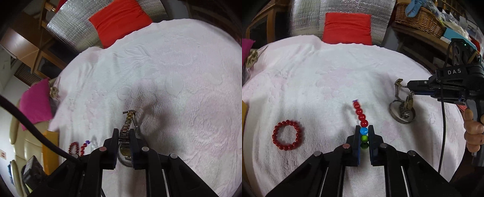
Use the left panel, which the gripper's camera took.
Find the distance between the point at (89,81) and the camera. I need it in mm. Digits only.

381

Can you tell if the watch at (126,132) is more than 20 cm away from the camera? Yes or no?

No.

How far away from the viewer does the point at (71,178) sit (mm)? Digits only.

45

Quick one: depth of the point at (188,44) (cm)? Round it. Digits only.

17

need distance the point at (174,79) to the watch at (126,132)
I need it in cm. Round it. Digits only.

14

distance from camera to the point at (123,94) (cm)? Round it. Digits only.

23

